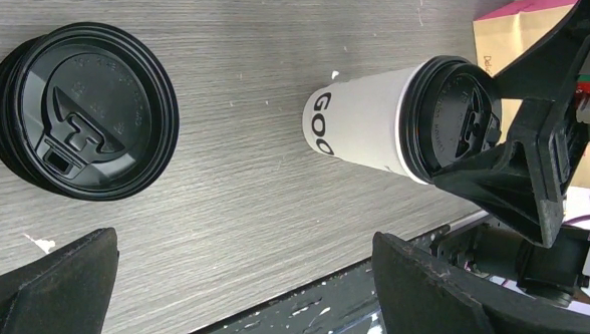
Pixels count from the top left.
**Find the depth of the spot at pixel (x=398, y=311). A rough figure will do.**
12 centimetres

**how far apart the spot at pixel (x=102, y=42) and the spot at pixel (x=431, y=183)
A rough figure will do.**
23 centimetres

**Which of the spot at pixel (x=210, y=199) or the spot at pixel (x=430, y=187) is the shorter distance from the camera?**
The spot at pixel (x=210, y=199)

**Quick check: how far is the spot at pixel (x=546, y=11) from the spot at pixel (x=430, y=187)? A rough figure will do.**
22 centimetres

